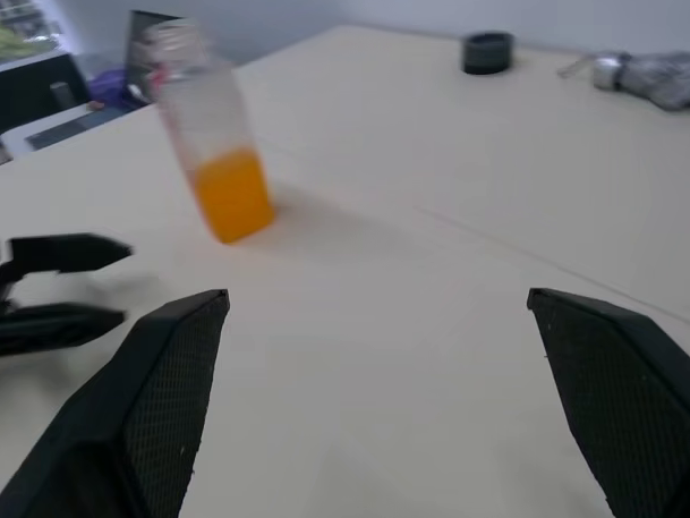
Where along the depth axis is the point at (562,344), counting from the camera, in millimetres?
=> around 89 millimetres
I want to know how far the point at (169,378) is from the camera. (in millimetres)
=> around 67 millimetres
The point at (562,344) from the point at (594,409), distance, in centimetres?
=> around 1.5 centimetres
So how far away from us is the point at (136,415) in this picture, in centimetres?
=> around 5.8 centimetres
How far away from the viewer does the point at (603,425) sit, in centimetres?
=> around 7.5 centimetres
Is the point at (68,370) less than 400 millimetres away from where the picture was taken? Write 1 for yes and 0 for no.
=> 1
